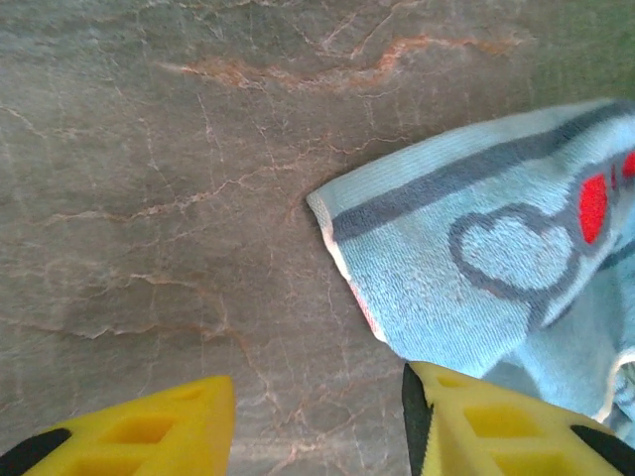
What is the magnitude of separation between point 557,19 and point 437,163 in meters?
0.14

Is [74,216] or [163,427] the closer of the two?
[163,427]

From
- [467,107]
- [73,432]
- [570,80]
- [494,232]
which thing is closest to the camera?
[73,432]

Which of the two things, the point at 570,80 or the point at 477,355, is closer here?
the point at 477,355

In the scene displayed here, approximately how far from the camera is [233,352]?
160mm

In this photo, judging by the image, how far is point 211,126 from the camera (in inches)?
5.93

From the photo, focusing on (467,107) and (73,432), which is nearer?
(73,432)

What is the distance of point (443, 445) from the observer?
2.53 inches

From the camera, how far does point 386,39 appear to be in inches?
6.93

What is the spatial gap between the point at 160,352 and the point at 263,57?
4.86 inches

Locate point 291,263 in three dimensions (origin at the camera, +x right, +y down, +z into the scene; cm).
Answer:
(-0.9, 1.0, 16.7)

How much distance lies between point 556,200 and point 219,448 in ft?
0.47

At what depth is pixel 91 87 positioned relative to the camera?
13.5 centimetres

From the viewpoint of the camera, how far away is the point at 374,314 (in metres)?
0.17

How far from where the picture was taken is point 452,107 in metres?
0.19

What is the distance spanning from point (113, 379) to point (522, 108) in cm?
23.3

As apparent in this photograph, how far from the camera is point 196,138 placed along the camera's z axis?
149 mm

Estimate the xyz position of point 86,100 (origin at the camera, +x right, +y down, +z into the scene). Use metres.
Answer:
(-0.079, -0.048, 0.135)

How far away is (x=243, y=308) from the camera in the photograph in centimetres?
16.0

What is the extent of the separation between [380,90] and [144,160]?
10.6 cm

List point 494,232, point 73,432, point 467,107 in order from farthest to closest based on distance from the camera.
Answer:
1. point 467,107
2. point 494,232
3. point 73,432

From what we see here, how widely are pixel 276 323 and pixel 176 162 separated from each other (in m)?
0.08

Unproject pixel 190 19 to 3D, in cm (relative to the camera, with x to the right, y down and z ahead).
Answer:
(-4.6, -8.2, 14.5)
